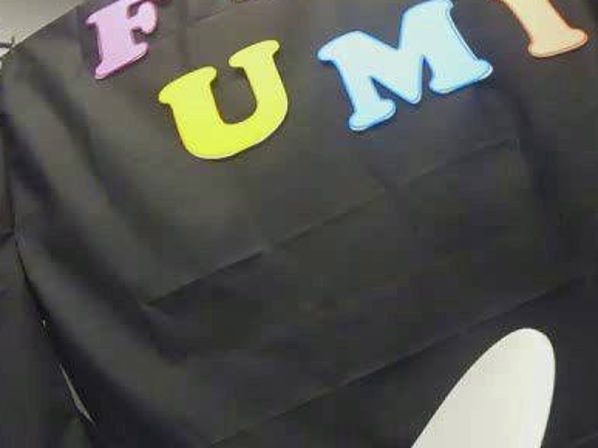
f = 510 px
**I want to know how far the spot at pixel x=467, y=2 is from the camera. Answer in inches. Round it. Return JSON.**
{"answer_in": 45}

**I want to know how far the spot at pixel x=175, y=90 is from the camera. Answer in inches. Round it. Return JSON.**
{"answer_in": 52}

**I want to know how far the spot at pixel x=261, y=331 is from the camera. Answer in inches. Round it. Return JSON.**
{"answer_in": 45}

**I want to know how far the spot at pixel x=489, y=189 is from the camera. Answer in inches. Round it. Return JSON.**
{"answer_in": 42}

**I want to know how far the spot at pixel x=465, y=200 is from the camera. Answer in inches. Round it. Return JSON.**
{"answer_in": 42}

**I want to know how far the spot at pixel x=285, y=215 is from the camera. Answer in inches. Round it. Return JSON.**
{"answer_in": 46}

